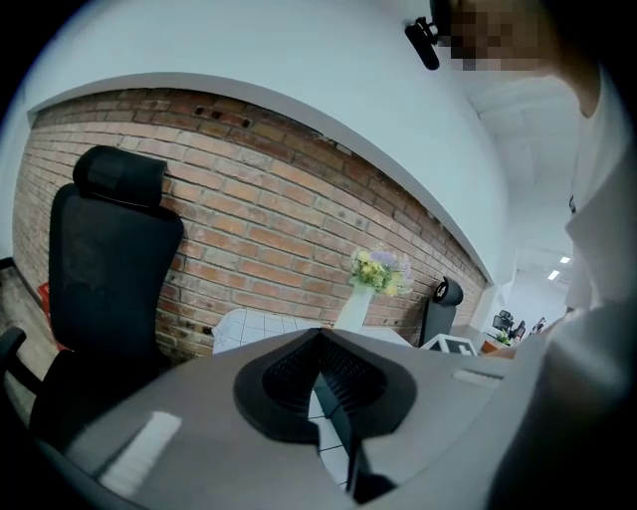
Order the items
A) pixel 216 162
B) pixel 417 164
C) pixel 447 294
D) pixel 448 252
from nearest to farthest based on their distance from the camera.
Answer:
1. pixel 216 162
2. pixel 417 164
3. pixel 447 294
4. pixel 448 252

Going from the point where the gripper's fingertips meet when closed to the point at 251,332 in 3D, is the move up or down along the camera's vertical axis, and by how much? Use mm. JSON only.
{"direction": "down", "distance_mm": 176}

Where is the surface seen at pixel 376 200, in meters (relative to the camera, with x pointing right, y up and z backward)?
(0.252, 0.230, -0.596)

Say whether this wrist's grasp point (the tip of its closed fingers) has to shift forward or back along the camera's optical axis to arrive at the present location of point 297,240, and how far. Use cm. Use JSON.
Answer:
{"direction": "forward", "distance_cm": 41.0}

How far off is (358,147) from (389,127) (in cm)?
14.2

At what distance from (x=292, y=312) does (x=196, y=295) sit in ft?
1.179

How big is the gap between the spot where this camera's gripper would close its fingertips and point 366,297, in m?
0.418

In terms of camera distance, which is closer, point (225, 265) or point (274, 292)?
point (225, 265)

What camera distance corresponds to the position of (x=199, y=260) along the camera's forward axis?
42.4 cm

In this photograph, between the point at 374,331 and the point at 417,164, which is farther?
the point at 374,331

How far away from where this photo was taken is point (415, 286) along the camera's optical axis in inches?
31.14

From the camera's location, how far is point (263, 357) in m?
0.063

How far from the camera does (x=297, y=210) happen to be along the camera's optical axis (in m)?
0.503

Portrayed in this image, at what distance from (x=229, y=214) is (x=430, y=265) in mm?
1078

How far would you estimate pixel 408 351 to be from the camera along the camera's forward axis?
6.5 cm

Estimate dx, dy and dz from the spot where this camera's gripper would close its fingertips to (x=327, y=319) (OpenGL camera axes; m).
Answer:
(0.037, -0.229, -0.513)

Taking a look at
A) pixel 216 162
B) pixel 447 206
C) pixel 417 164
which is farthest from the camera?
pixel 447 206

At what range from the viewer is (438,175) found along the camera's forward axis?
526mm

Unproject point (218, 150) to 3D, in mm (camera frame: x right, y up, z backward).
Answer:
(-323, 339, -380)

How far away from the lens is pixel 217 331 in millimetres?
425

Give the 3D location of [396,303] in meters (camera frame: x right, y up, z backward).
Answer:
(0.440, -0.272, -0.757)

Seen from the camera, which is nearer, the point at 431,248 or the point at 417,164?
the point at 417,164

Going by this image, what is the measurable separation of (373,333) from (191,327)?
2.602 ft

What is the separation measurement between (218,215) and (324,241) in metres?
0.377

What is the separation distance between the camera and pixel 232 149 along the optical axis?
39.4 centimetres

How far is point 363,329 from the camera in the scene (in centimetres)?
67.3

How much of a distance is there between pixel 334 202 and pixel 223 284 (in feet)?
1.622
